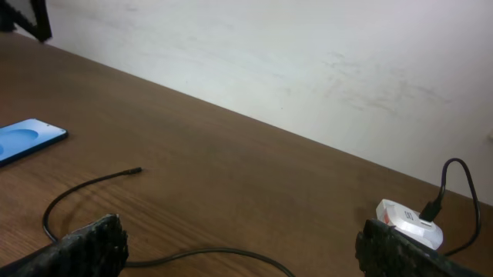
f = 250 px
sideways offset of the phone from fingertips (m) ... left: 0.324
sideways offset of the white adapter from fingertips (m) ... right: 0.203
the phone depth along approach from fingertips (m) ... 0.265
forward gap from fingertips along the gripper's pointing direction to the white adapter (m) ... 0.190
